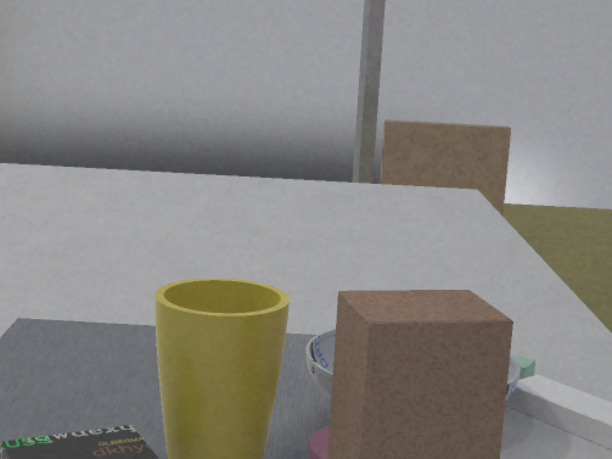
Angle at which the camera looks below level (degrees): 12
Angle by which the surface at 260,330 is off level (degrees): 87
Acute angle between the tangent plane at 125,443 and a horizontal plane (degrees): 0
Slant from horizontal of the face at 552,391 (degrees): 0
